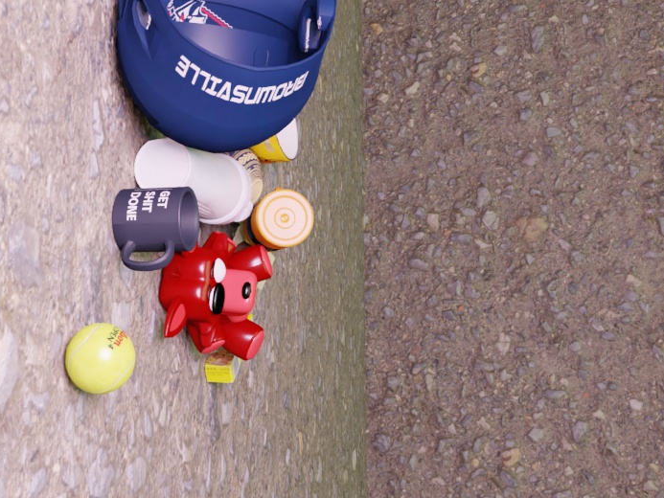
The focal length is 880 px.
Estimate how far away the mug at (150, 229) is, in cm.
95.9
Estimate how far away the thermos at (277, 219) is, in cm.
125.0
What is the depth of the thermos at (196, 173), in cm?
110.6
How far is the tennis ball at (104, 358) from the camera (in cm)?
82.4
